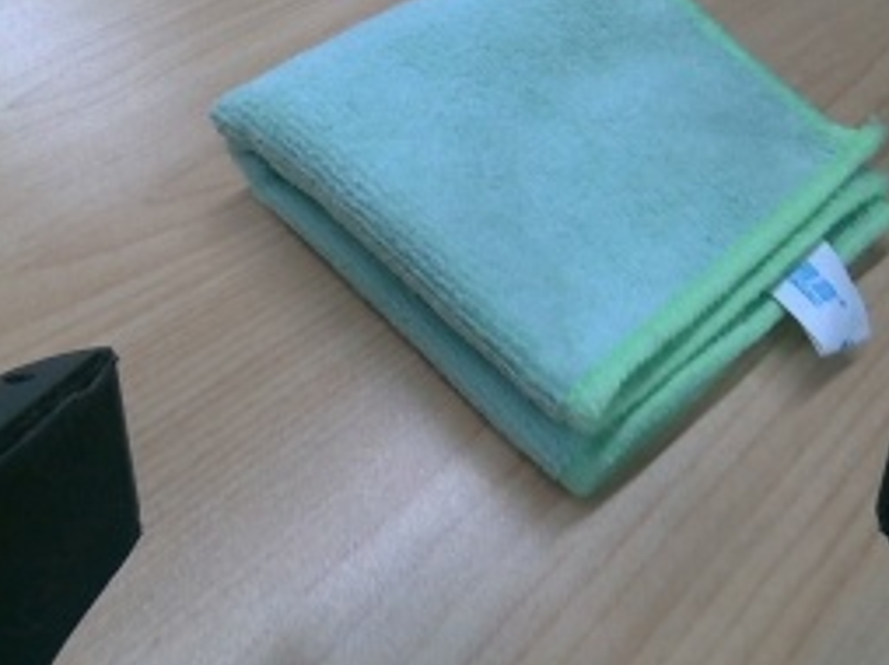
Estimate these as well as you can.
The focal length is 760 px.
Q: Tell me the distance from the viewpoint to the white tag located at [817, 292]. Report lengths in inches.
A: It's about 6.7 in away.
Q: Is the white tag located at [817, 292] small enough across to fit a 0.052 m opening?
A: yes
